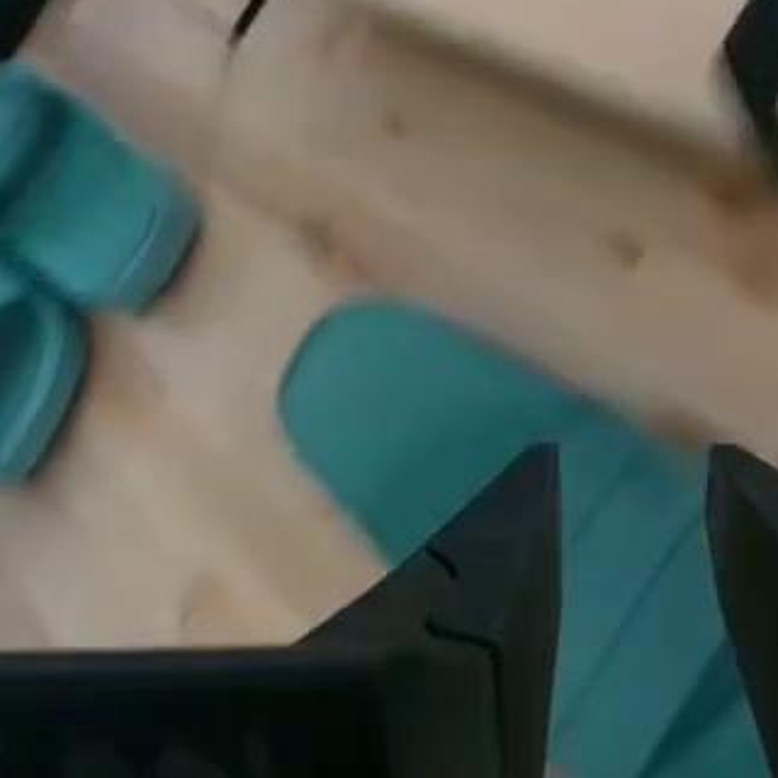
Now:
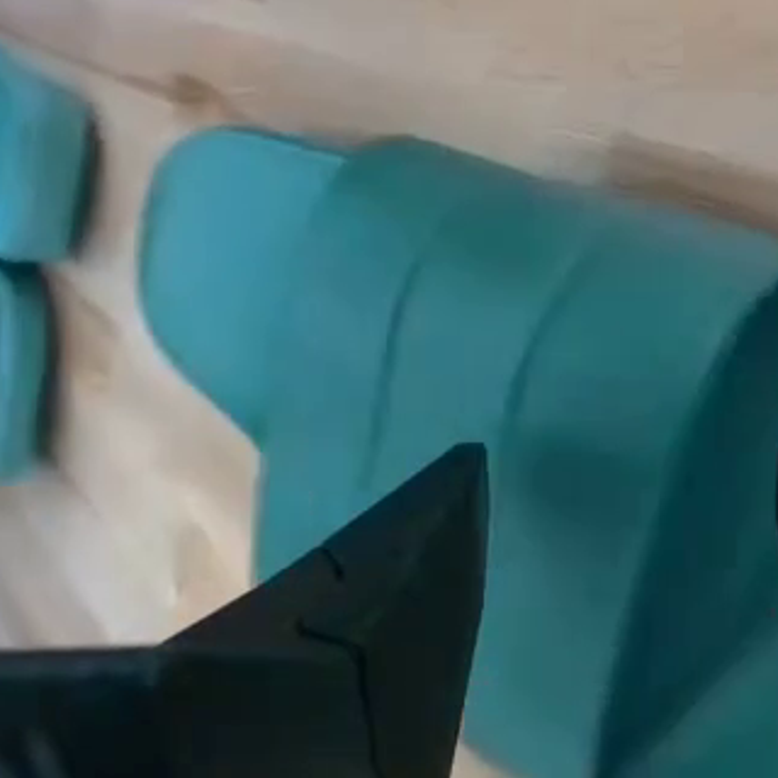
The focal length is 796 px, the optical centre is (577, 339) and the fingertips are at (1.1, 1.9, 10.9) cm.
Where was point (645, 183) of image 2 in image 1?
[675, 429]
